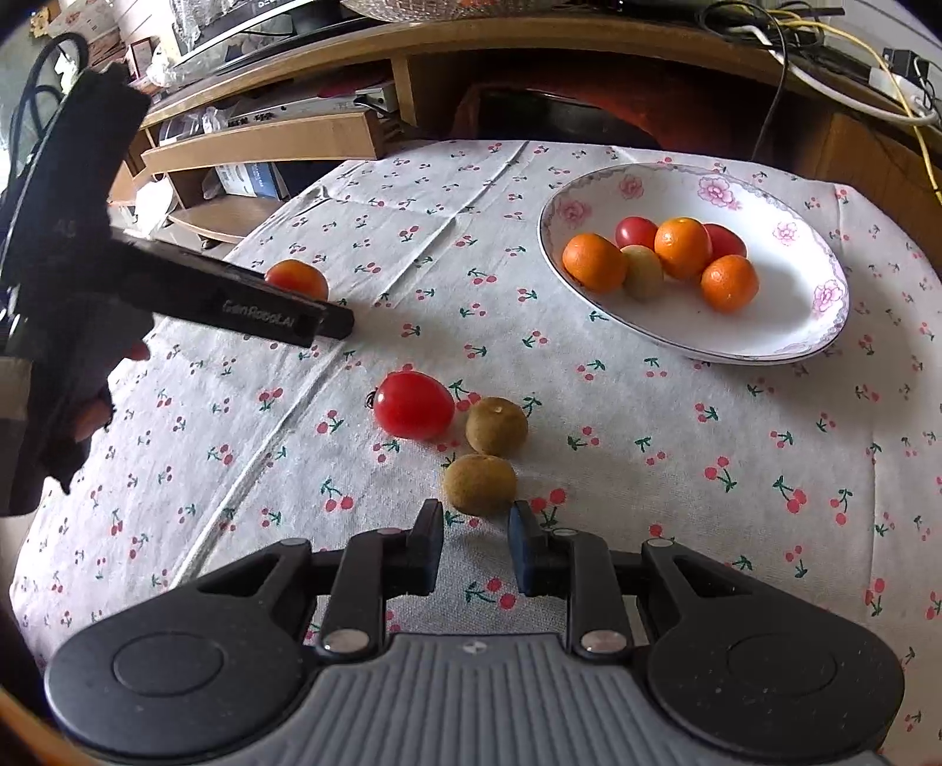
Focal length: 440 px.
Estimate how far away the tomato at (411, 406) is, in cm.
19.0
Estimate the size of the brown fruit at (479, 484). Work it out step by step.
True size: about 2.7 cm
Edges: (444, 478), (516, 492)
Size in the image = sqrt((516 - 444)^2 + (492 - 478)^2) = 73 px
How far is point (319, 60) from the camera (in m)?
0.320
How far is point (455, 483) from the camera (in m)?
0.147
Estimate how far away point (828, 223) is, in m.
0.236
